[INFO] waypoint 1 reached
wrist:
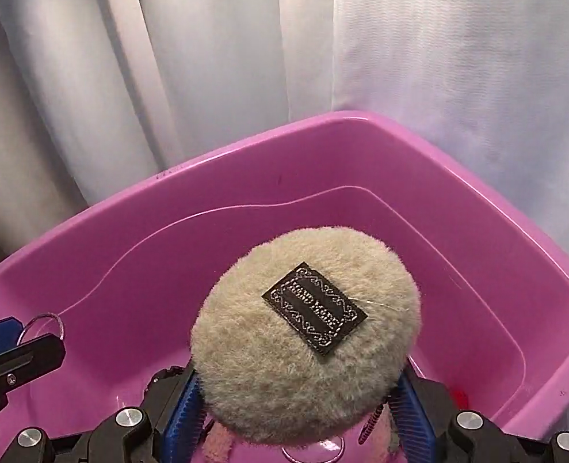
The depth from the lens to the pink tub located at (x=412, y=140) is 23.1 cm.
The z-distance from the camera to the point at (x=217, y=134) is 40.2 cm.
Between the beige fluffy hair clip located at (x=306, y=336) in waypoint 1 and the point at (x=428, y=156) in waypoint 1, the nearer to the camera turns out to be the beige fluffy hair clip located at (x=306, y=336) in waypoint 1.
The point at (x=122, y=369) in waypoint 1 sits 31.6 cm from the camera.
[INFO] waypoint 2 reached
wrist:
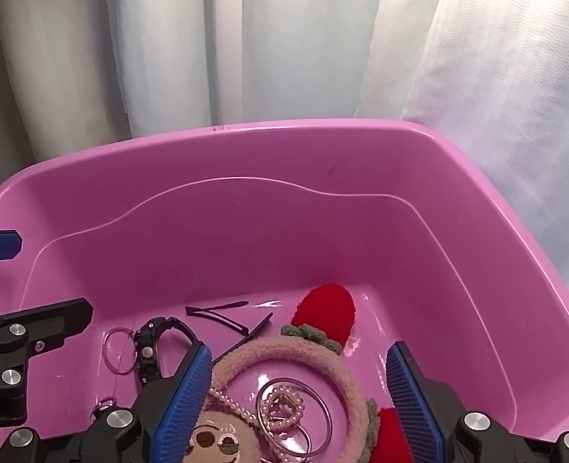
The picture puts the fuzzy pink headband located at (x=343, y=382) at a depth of 27.3 cm.
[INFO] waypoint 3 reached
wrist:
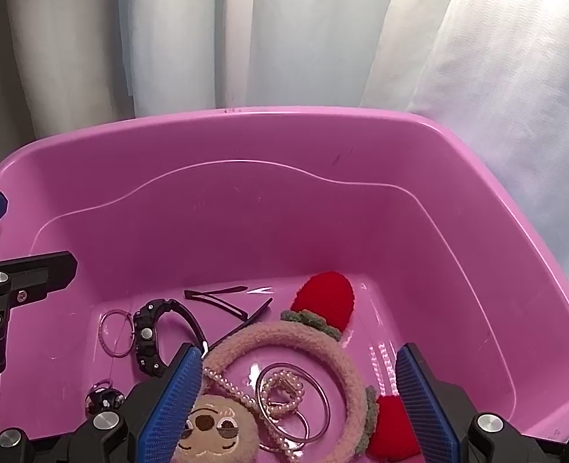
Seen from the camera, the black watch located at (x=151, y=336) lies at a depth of 26.0 cm.
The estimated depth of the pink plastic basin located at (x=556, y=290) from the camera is 15.4 cm.
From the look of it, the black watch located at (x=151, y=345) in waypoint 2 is 26.8 cm from the camera.
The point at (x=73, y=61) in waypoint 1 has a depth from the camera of 27.0 cm.
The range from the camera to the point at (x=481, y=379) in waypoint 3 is 20.5 cm.
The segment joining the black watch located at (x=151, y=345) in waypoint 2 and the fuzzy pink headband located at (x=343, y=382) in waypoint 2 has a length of 16.4 cm.
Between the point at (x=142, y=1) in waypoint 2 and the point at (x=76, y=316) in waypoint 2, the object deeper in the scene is the point at (x=142, y=1) in waypoint 2.
